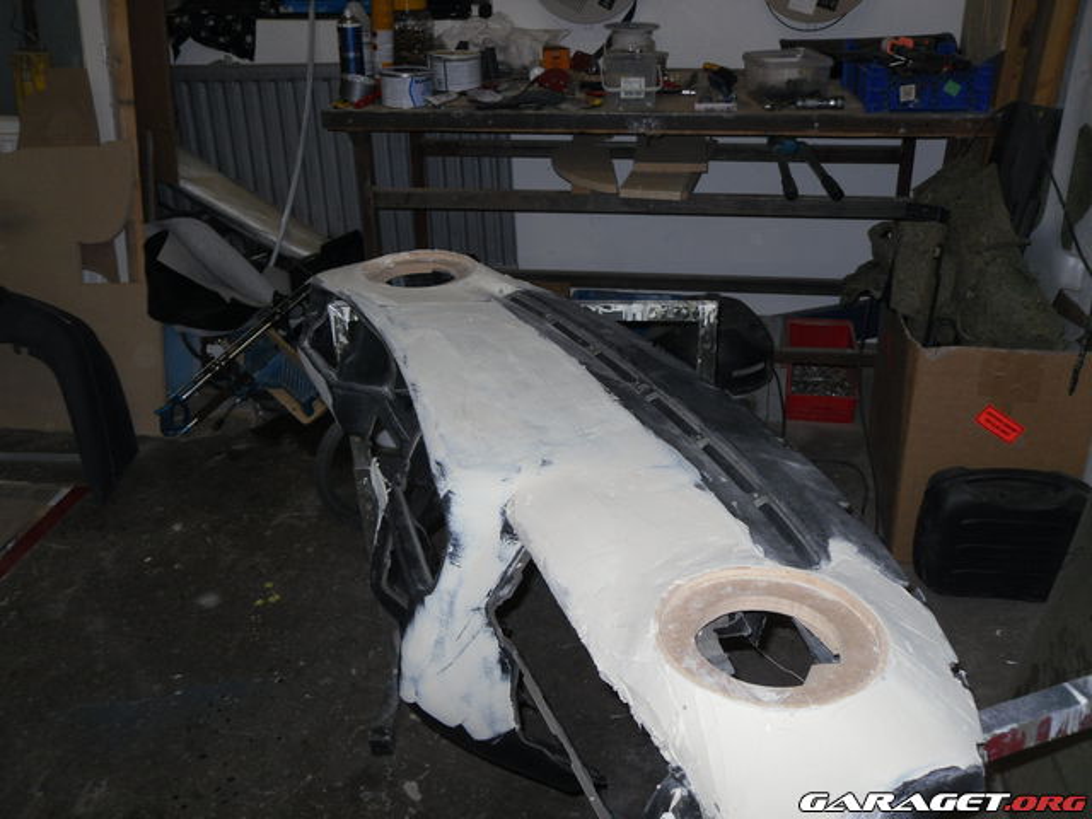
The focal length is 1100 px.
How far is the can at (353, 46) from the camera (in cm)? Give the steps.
Edge pixels: (351, 0), (357, 104)
Physical size ≈ 28.1 cm
Size in the image = √((357 − 351)² + (104 − 0)²) = 104 px
Distance from the camera = focal length × physical size / size in the image = 1100 × 28.1 / 104 = 297.2 cm
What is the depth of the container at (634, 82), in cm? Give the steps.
Edge pixels: (600, 79), (662, 79)
Physical size ≈ 15.7 cm
Size in the image = 662 − 600 = 62 px
Distance from the camera = focal length × physical size / size in the image = 1100 × 15.7 / 62 = 278.5 cm
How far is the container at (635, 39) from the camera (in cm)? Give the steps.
Edge pixels: (608, 35), (655, 39)
Physical size ≈ 11.9 cm
Size in the image = √((655 − 608)² + (39 − 35)²) = 47 px
Distance from the camera = focal length × physical size / size in the image = 1100 × 11.9 / 47 = 278.5 cm
